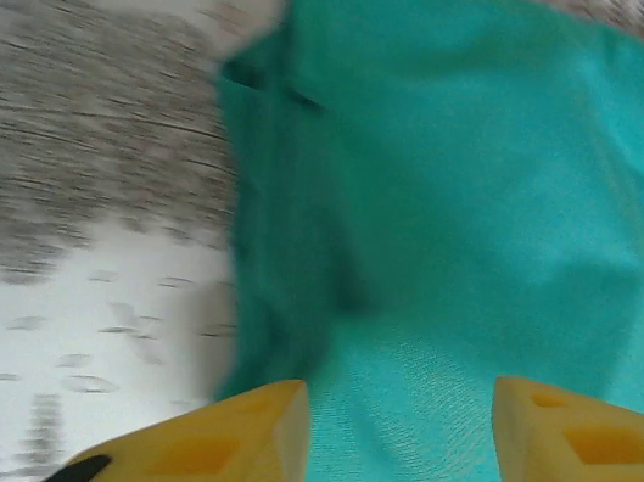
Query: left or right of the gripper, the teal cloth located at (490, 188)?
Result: Looks like right.
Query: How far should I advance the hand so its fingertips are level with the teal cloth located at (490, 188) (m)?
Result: About 0.056 metres.
